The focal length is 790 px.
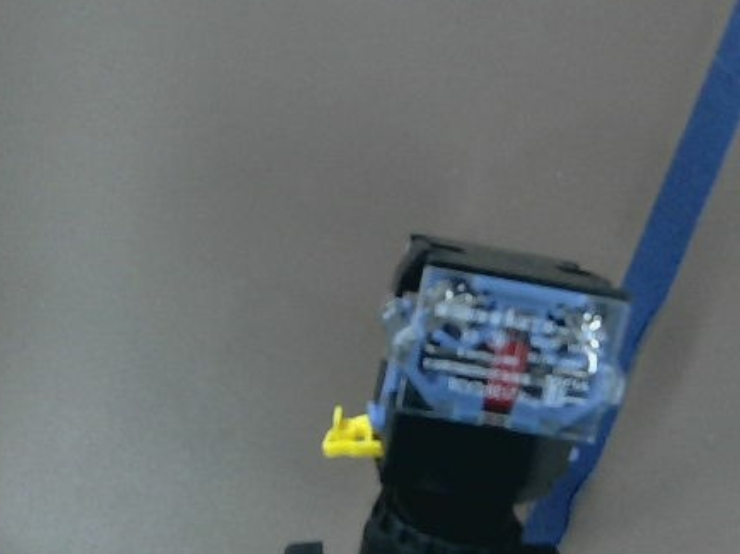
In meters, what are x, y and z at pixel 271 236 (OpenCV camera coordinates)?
(-0.022, -0.009, 0.174)

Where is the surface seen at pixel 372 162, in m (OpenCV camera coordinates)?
(0.001, -0.025, 0.172)

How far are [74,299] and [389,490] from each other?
86 millimetres

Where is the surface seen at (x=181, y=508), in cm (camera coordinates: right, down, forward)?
(-4.4, 5.4, 18.1)

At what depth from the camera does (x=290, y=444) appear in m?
0.177

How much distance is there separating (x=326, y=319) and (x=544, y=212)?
0.172 feet

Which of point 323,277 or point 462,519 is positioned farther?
point 323,277

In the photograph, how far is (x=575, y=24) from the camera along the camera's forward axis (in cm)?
16.6

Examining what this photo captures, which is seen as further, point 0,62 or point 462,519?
point 0,62

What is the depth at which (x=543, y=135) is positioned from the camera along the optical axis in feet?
0.553

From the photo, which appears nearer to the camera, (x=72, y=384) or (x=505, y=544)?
(x=505, y=544)

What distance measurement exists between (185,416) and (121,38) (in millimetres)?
85

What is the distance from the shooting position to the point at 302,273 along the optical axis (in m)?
0.175

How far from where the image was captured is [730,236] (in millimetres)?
167

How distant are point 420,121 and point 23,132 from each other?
0.290 ft

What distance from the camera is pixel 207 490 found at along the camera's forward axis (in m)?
0.180

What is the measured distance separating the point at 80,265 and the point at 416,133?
81 millimetres

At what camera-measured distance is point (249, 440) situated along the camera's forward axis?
0.178 meters

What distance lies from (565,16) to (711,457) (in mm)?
99

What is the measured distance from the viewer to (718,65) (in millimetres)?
165

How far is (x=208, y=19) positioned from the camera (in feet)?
0.565
